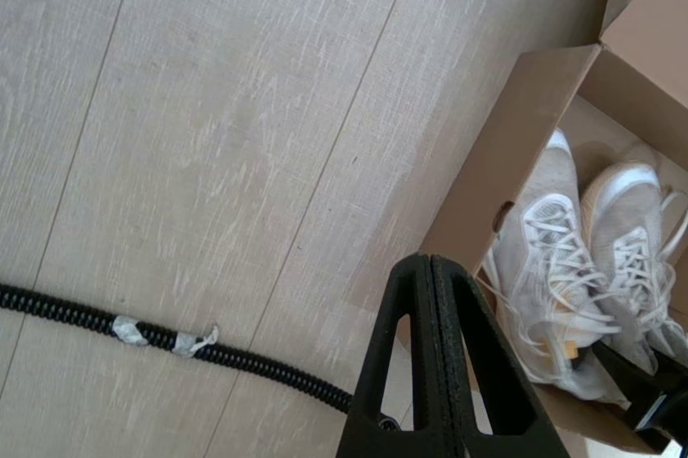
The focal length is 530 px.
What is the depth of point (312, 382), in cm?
57.6
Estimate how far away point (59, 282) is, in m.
0.503
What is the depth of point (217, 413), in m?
0.586
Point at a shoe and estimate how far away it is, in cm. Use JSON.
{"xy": [547, 281], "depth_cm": 51.8}
